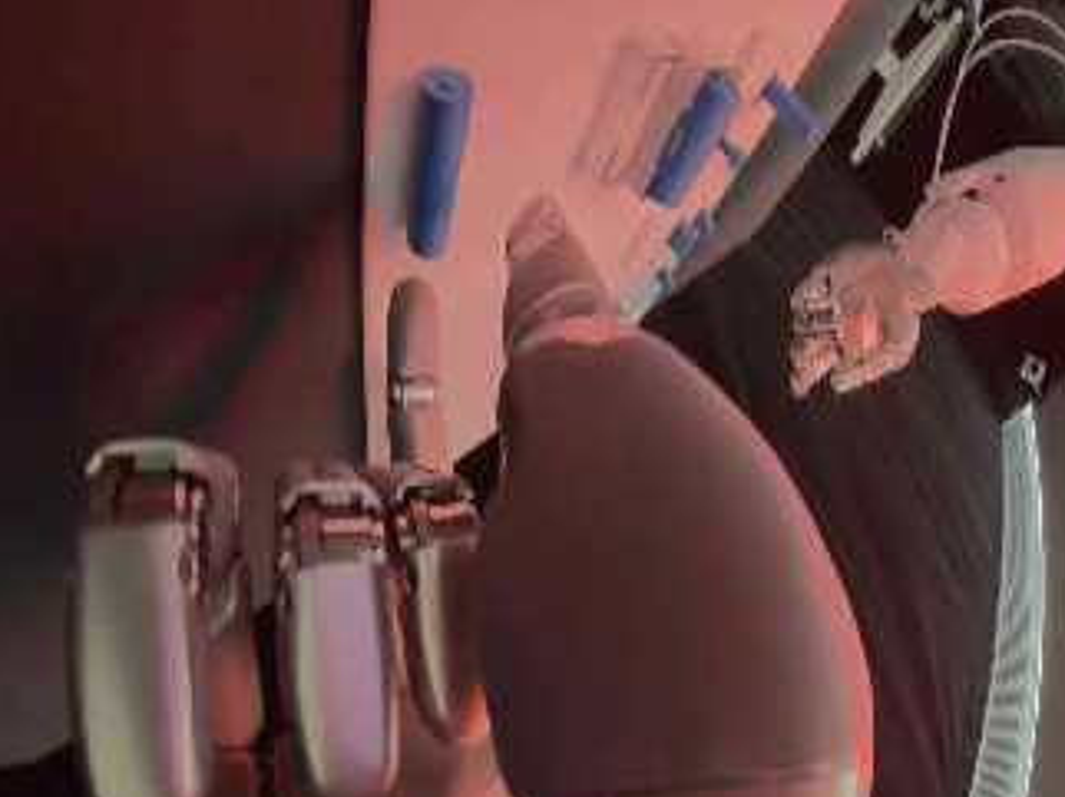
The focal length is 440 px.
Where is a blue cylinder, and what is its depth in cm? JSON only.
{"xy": [444, 90], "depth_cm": 10.3}
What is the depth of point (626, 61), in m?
0.153
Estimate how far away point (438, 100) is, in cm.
10.2
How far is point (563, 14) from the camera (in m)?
0.121
